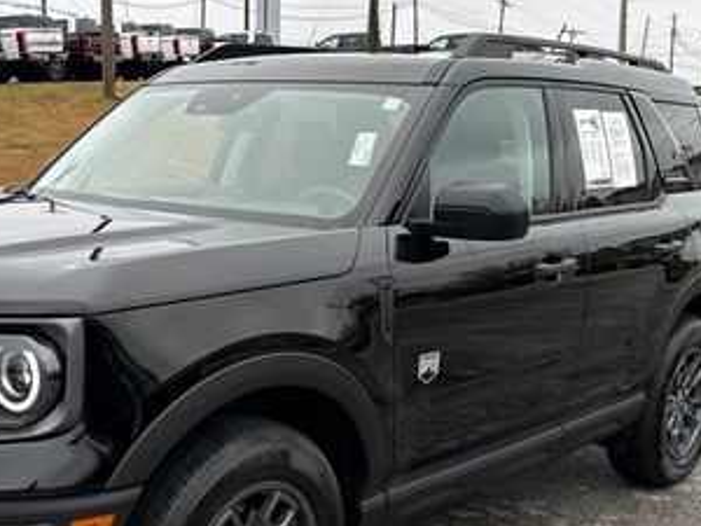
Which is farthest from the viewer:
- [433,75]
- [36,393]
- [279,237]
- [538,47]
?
[538,47]

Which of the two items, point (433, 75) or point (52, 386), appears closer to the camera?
point (52, 386)

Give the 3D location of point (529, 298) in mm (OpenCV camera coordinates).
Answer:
(584, 119, 3802)

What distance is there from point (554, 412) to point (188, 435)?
5.79ft

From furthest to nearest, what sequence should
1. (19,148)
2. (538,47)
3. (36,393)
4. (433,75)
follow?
(19,148) > (538,47) > (433,75) > (36,393)

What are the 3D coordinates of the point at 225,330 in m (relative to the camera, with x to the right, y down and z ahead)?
(-0.30, 0.16, 2.71)

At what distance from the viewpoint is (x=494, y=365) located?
3.66 metres

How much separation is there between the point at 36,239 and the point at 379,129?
3.91 feet

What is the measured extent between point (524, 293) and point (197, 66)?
5.05 feet

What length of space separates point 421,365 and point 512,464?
70 centimetres

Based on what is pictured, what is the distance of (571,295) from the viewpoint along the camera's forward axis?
404 centimetres

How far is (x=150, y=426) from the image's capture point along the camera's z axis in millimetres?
2522

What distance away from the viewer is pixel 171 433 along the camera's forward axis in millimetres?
2567

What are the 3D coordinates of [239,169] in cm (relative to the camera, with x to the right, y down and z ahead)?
(-36, -30, 368)

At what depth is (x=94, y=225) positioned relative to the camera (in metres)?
3.14

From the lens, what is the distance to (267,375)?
2.80m

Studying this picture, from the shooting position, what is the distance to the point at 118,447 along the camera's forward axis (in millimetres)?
2469

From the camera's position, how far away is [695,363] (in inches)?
202

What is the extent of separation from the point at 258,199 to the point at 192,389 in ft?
3.27

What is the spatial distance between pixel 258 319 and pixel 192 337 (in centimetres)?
22

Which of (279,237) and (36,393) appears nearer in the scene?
(36,393)

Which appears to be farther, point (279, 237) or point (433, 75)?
point (433, 75)

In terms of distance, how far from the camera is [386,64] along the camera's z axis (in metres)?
3.79
